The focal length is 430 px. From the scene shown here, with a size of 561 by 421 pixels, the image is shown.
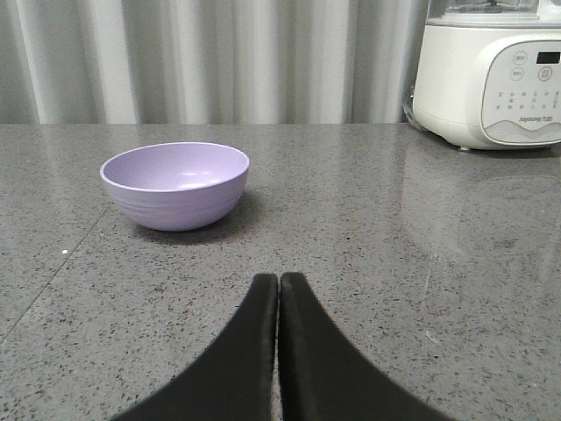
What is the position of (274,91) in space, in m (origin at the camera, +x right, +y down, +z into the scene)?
(-0.010, -0.185, 0.763)

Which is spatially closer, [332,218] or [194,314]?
[194,314]

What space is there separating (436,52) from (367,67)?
0.587ft

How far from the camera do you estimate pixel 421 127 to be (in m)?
0.717

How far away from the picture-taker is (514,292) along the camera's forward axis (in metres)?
0.319

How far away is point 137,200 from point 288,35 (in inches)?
19.51

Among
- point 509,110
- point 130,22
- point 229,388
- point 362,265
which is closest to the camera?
point 229,388

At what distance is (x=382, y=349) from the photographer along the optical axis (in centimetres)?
26.7

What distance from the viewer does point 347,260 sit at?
35.8 cm

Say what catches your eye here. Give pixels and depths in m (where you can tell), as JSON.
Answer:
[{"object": "bowl", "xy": [175, 186]}, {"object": "white kitchen appliance", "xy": [491, 75], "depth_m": 0.543}]

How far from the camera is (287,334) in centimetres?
9.2

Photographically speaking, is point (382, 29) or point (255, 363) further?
point (382, 29)

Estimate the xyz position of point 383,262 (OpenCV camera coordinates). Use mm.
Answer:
(84, 53, 355)

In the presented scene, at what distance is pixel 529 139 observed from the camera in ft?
1.900

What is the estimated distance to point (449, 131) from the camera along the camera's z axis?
617 mm

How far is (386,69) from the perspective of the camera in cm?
77.3

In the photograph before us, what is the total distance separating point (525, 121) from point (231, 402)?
0.612 meters

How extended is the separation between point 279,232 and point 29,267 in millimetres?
206
